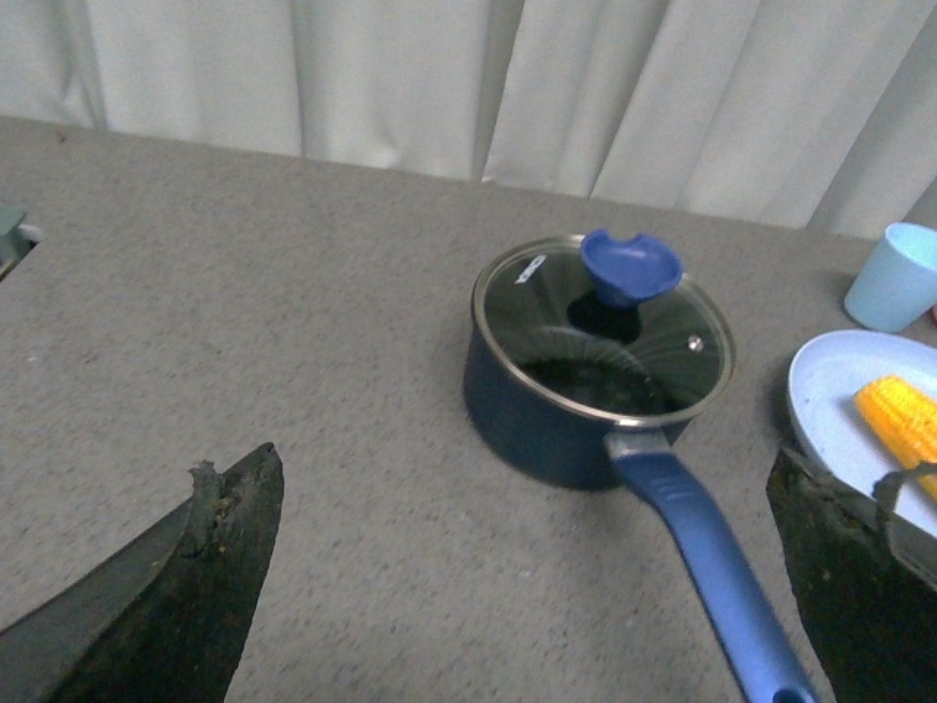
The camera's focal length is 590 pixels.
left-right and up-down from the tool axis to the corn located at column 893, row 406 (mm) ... 301 right; 173 down
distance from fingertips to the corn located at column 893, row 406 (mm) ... 439
